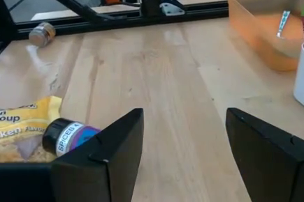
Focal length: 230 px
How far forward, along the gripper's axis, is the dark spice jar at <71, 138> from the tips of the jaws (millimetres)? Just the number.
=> 109
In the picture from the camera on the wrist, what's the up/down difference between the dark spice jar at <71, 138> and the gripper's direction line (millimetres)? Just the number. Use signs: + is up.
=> -93
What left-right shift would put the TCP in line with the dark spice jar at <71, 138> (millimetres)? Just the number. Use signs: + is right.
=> -111
